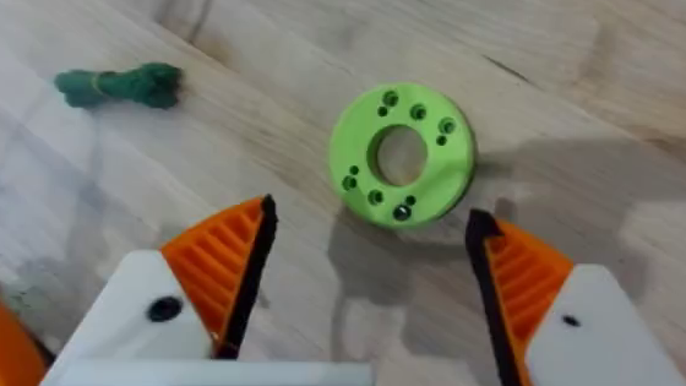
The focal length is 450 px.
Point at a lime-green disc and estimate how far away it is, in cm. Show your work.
Location: (404, 103)
Edges: (401, 83), (401, 227)
Apparent span = 227 - 83 = 144 px
Actual span ≈ 8.6 cm
Depth = focal length · actual span / apparent span = 450 · 8.6 / 144 = 26.9 cm
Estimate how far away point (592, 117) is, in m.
0.26
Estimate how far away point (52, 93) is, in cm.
37.4
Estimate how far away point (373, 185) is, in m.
0.27
